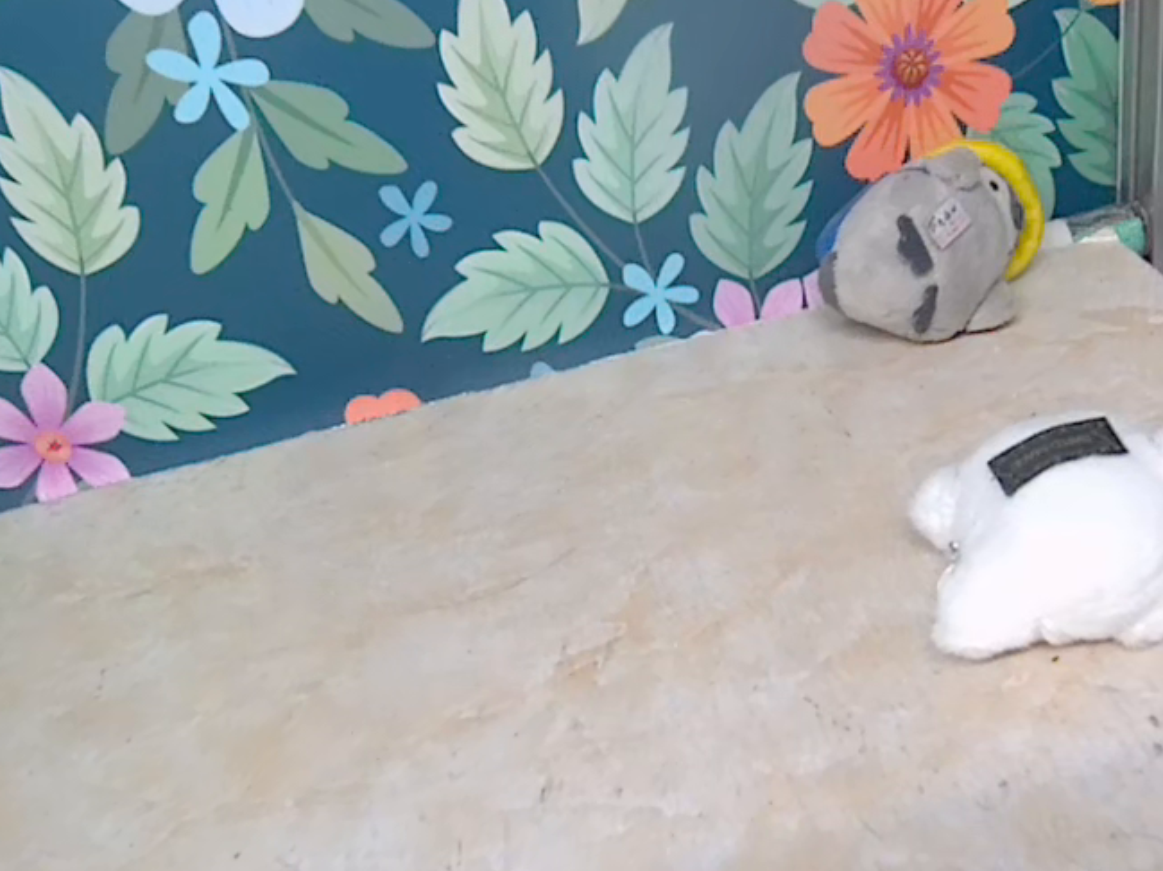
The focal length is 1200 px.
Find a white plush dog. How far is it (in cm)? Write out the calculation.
Location: (1063, 518)
Endpoints: (1130, 428), (1150, 642)
Size in the image = √((1150 - 1130)² + (642 - 428)²) = 215 px
Actual size ≈ 5.2 cm
Depth = focal length × actual size / size in the image = 1200 × 5.2 / 215 = 29.0 cm
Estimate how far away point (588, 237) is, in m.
0.48
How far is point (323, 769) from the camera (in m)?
0.32
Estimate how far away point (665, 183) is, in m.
0.48
